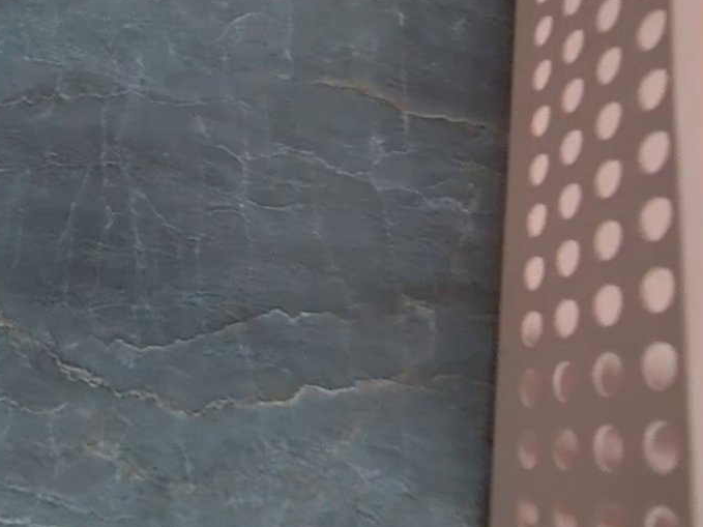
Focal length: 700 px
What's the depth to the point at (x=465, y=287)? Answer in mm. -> around 239 millimetres
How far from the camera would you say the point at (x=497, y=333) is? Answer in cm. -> around 23.9 centimetres
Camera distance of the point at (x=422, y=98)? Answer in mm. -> around 250 millimetres
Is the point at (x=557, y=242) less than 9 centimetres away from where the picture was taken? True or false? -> false
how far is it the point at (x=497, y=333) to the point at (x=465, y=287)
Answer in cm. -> around 1.5 centimetres
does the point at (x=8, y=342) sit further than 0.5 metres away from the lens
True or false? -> false
